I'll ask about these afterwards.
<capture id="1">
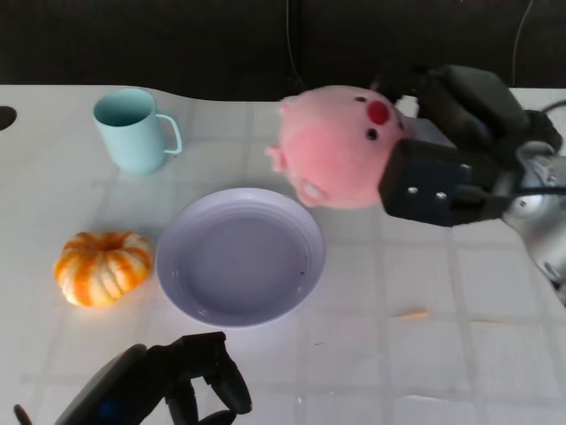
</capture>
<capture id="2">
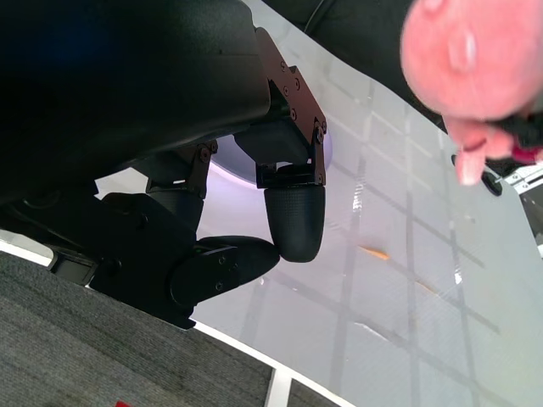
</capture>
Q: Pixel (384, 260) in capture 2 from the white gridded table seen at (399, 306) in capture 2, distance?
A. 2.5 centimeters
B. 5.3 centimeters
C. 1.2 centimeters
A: B.
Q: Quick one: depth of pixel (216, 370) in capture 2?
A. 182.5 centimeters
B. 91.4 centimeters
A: B.
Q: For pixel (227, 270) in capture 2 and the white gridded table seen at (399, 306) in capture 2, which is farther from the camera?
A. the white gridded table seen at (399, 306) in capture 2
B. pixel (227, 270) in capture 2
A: A.
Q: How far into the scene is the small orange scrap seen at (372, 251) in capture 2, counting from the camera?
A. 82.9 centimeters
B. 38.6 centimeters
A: B.
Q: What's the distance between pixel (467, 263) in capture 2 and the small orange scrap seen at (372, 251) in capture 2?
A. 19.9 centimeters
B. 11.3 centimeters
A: A.
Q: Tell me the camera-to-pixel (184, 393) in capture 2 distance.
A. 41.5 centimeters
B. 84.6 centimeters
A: B.
